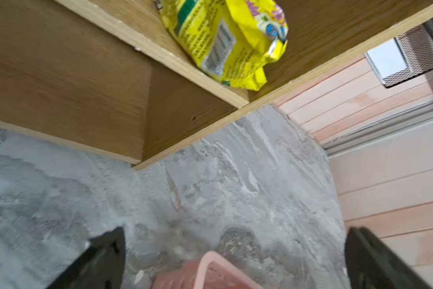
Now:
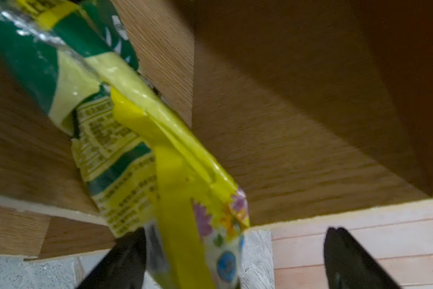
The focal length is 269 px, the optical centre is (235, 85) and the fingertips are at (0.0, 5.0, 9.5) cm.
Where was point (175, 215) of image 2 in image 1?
[235, 6]
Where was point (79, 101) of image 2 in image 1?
out of view
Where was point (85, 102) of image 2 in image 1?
out of view
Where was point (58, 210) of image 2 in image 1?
[160, 50]
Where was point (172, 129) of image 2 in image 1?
out of view
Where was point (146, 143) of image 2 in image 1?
out of view
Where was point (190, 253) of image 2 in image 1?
[248, 23]
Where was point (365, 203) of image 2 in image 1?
[386, 25]
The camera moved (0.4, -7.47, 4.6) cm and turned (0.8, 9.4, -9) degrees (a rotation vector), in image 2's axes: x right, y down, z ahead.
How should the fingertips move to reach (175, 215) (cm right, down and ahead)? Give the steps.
Match in image 1: (235, 6)
Lens distortion: small
With the camera's turn undone = (235, 6) rotated by (-0.8, -9.4, 9) degrees = (203, 7)
Shift in y = 7 - 215 = -208 px
Pixels from centre = 7 - 85 = -78 px
Depth = (focal length * move down - pixels from centre * move ahead) / shift = (269 * (-7.47) - (-78) * 4.6) / (-208) = (-2009.43 - (-358.8)) / (-208) = -1650.63 / (-208) = 7.9 cm
Right of the camera ≈ -1.8 cm
Down from the camera ≈ 3.6 cm
Offset = (right, down, depth) - fingertips = (-1.8, 3.6, 7.9) - (0.0, 5.0, 9.5) = (-1.8, -1.4, -1.6) cm
Would the fingertips close on that exact spot? no
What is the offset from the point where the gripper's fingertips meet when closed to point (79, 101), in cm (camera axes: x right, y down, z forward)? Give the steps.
Match in image 1: out of view, so can't triangulate
Depth ≈ 8.9 cm
Right of the camera = (x - centre x) * depth / focal length = (79 - 235) * 8.9 / 269 = -5.2 cm
Down from the camera = (y - centre y) * depth / focal length = (101 - 85) * 8.9 / 269 = 0.5 cm
Offset = (right, down, depth) - fingertips = (-5.2, 0.5, 8.9) - (0.0, 5.0, 9.5) = (-5.2, -4.5, -0.6) cm
Would the fingertips close on that exact spot? no
